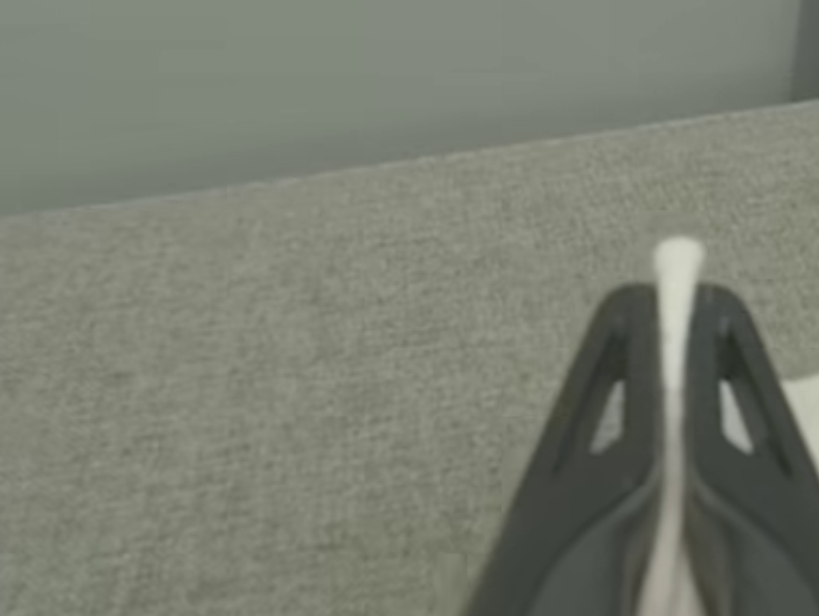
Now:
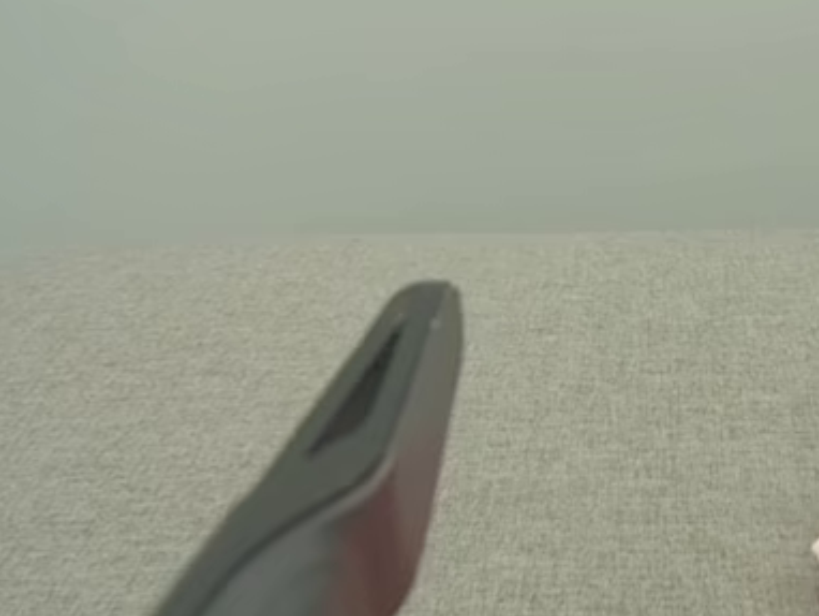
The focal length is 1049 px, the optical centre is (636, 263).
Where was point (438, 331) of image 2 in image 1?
moved
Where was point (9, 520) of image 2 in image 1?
out of view
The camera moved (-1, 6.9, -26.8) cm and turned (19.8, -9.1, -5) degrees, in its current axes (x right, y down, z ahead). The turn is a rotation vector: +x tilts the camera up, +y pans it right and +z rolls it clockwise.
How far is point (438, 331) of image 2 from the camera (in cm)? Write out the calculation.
Match in image 1: it moved, so can't triangulate
Estimated depth ≈ 9.7 cm
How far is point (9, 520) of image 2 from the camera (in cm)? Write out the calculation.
Match in image 1: out of view, so can't triangulate
Estimated depth ≈ 27.7 cm
